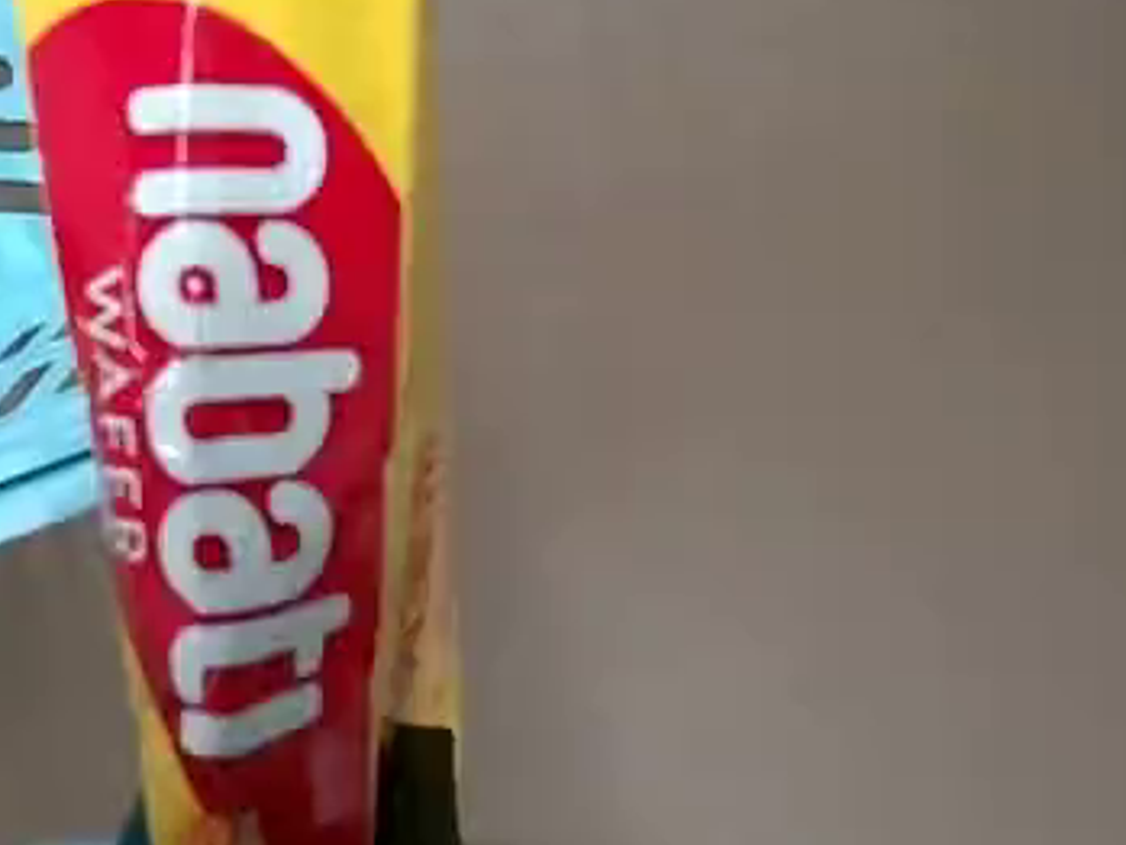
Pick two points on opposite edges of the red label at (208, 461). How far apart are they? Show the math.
Physical size ≈ 2.1 cm
Opposite edges: (106, 479), (392, 431)
Size in pixels = √((392 - 106)² + (479 - 431)²) = 290 px
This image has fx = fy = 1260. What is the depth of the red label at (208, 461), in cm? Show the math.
Depth = focal length · physical size / size in pixels = 1260 · 2.1 / 290 = 9.1 cm
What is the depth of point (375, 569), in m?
0.10
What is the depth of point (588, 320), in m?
0.43
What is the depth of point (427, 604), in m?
0.14
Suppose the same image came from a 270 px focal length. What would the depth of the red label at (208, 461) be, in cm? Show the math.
Depth = focal length · physical size / size in pixels = 270 · 2.1 / 290 = 2.0 cm
